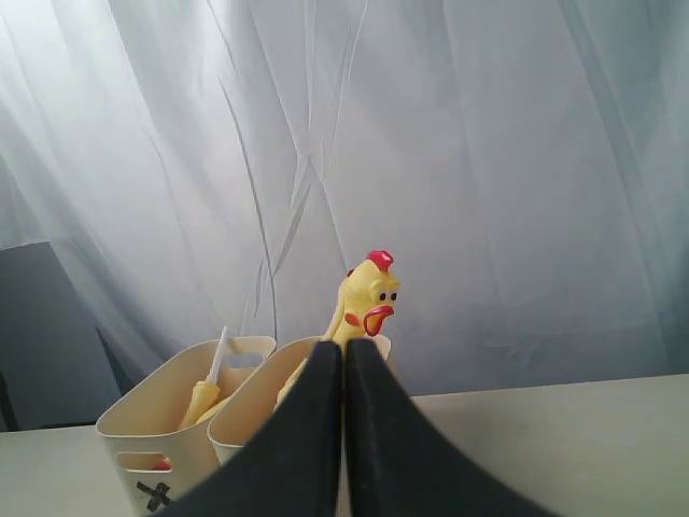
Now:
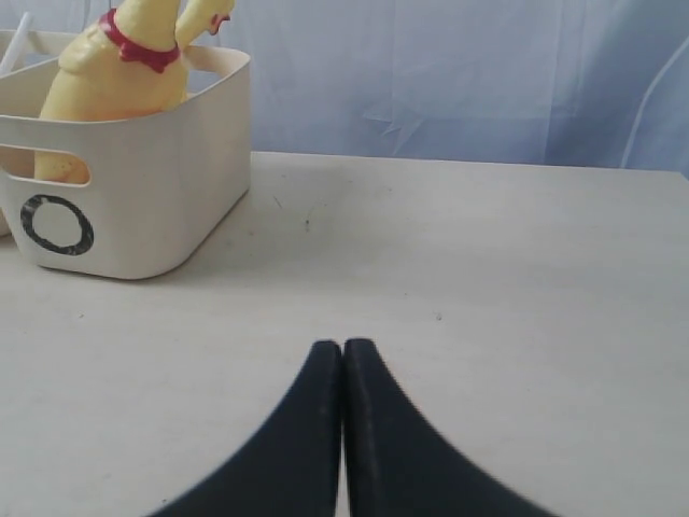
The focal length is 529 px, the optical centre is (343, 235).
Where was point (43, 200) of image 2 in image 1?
hidden
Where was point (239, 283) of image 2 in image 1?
out of view
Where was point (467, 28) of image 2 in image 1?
[558, 265]
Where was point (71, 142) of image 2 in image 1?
hidden
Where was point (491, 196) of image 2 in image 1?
[621, 420]
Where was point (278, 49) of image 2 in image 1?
[403, 305]
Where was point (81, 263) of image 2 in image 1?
out of view
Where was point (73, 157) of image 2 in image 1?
hidden
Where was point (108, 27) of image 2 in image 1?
hidden
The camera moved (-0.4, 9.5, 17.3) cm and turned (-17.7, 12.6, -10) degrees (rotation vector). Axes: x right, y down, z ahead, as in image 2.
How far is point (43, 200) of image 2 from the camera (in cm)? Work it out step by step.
In image 1: hidden, so can't triangulate
Depth by eye: about 41.4 cm
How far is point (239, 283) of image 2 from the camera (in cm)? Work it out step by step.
In image 1: out of view, so can't triangulate
Depth by eye: about 45.4 cm
